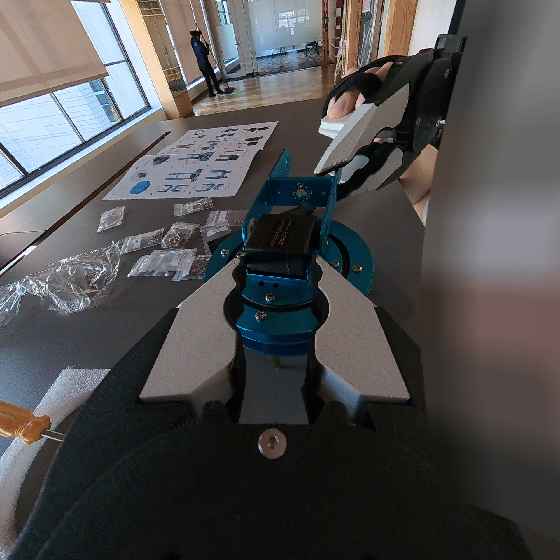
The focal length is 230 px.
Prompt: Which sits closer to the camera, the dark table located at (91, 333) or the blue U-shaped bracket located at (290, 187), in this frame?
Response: The blue U-shaped bracket

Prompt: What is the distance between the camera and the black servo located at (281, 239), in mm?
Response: Approximately 145 mm

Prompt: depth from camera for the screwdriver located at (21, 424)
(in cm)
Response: Approximately 16.6 cm

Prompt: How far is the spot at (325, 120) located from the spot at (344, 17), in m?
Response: Approximately 5.716 m

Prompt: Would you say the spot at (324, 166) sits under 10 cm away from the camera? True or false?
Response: False

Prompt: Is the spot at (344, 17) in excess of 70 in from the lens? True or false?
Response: True

